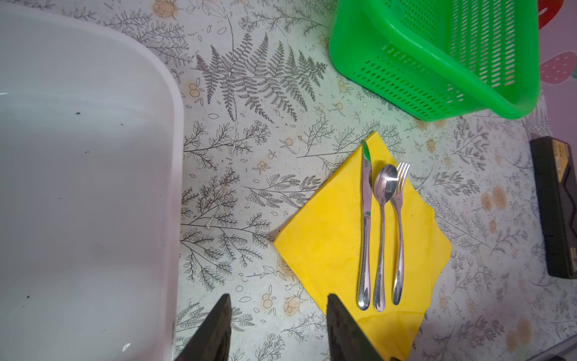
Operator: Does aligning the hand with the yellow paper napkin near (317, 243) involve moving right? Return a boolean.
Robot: true
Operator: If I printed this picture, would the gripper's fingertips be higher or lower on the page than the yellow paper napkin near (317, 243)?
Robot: lower
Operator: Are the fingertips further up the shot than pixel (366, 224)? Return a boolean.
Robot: false
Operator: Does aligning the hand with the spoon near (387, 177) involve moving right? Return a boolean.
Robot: true
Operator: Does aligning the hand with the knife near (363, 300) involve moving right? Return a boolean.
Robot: true
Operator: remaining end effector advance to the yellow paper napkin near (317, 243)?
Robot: approx. 10.9 centimeters
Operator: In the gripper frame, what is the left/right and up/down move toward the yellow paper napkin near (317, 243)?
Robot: right: 4.3 centimeters / down: 6.1 centimeters
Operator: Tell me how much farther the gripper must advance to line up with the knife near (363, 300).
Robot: approx. 8.9 centimeters
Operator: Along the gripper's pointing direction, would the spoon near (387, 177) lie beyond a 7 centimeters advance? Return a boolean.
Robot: true
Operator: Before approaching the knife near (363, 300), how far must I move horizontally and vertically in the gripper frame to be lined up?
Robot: right: 9.7 centimeters / down: 12.0 centimeters
